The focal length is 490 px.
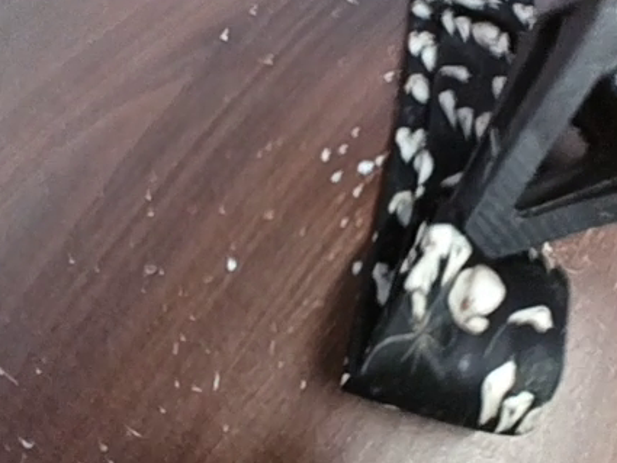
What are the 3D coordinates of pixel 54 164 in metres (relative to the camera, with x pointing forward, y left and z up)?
(0.174, 0.100, 0.026)

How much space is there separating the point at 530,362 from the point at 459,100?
0.391ft

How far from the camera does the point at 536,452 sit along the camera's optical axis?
0.454 ft

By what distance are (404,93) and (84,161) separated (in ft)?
0.433

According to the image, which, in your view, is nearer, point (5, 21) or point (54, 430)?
point (54, 430)

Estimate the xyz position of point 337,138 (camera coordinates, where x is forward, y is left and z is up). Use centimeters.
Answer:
(18.6, -1.1, 3.6)

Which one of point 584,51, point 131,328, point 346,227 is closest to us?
point 584,51

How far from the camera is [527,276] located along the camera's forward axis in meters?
0.127

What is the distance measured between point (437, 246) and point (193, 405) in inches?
3.42

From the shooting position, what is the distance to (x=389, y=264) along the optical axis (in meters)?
0.164

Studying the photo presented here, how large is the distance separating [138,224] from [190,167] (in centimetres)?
2.9

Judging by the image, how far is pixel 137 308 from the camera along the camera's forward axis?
0.500ft

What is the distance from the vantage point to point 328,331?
0.154 m

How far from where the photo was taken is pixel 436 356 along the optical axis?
117 mm

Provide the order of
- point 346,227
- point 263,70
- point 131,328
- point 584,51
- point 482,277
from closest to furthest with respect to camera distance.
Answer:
1. point 584,51
2. point 482,277
3. point 131,328
4. point 346,227
5. point 263,70

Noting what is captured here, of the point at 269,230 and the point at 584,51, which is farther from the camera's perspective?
the point at 269,230

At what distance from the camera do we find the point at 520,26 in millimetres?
222

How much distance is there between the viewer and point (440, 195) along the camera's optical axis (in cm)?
17.1

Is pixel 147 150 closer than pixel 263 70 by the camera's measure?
Yes

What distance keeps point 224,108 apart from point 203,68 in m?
0.024

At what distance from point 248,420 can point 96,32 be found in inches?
7.25

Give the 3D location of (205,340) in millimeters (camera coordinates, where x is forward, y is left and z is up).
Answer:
(150, 33, -34)

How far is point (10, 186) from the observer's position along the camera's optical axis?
169mm
